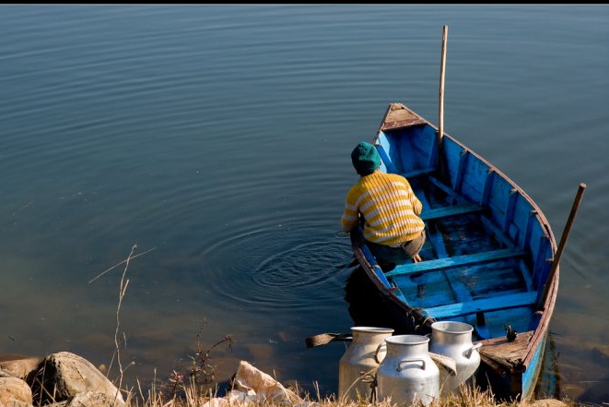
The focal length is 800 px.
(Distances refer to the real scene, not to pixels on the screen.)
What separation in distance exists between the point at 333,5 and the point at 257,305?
14.5 metres

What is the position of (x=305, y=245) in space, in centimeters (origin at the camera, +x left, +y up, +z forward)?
(-1, -55, 1035)

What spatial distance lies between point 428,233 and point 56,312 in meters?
4.55

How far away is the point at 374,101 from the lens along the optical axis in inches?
599

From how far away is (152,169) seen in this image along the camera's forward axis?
43.0 feet

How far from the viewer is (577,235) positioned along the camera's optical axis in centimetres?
1010

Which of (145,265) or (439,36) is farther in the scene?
(439,36)

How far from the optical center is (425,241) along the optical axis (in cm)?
962

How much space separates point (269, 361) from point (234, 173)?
206 inches

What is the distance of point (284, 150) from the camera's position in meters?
13.6

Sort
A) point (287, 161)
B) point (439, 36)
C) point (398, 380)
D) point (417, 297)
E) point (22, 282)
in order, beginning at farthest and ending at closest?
1. point (439, 36)
2. point (287, 161)
3. point (22, 282)
4. point (417, 297)
5. point (398, 380)

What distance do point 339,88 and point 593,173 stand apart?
578cm

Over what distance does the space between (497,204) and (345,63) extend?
818 cm

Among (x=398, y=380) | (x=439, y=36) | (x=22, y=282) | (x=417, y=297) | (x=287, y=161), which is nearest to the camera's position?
(x=398, y=380)

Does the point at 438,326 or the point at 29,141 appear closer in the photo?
the point at 438,326

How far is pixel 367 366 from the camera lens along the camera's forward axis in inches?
232

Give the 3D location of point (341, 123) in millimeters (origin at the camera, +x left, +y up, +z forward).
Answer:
(-667, 1451, 14413)

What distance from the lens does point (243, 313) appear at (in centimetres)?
896

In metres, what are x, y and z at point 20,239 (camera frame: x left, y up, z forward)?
(3.98, -0.50, 11.13)

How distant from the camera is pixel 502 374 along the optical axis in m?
6.05

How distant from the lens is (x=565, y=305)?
873cm

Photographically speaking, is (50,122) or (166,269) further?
(50,122)

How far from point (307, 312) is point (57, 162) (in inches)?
258
